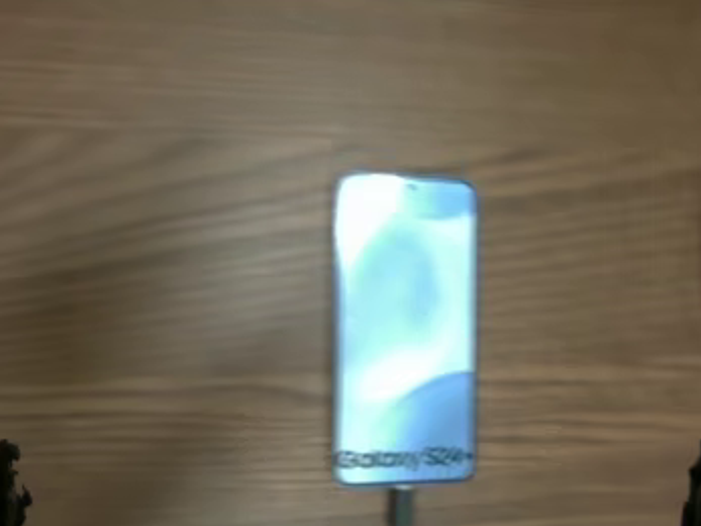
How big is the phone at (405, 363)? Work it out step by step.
True size: about 15.7 cm
Endpoints: (405, 177), (405, 484)
Size in pixels = 484 - 177 = 307 px
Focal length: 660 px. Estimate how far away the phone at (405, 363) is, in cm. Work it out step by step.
Distance from the camera = focal length * true size / size in pixels = 660 * 15.7 / 307 = 33.8 cm
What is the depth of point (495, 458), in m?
0.353
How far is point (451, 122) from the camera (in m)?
0.358
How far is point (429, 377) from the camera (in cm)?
33.9
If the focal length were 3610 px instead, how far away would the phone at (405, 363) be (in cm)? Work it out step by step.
Distance from the camera = focal length * true size / size in pixels = 3610 * 15.7 / 307 = 184.6 cm
